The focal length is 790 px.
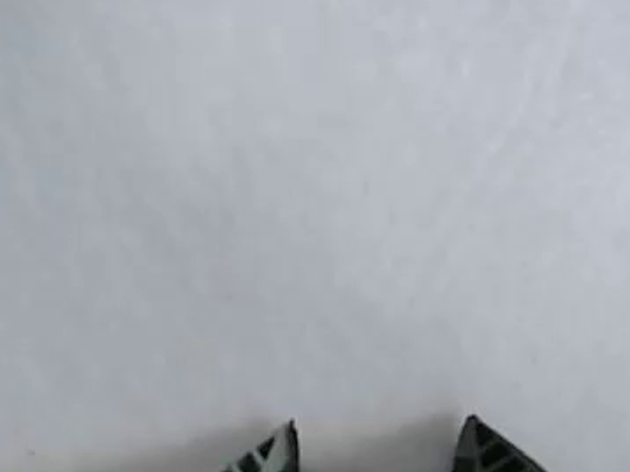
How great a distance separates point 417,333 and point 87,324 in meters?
0.052

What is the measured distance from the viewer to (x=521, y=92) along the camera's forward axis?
0.442 ft

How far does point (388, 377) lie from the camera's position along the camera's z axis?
12.5 cm

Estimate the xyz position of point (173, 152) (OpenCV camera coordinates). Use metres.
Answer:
(-0.022, -0.013, 0.128)

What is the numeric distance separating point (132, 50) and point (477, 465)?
0.083m

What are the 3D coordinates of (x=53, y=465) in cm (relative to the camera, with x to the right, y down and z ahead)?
(-3.9, 3.4, 11.9)

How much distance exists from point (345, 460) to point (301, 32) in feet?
0.227

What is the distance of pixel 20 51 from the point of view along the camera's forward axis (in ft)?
0.420

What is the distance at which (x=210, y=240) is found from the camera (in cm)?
12.6

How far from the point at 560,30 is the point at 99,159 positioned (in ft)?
0.259

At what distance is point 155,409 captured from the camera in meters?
0.121

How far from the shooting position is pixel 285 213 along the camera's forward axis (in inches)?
5.03

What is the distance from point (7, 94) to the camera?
12.7 centimetres

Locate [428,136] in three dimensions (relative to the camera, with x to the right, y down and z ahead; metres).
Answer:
(0.019, -0.016, 0.132)

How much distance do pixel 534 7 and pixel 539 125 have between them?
0.020 metres

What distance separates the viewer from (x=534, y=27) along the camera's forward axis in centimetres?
13.7

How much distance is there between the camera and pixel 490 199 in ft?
0.430

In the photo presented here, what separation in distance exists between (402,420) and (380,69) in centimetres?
5.7
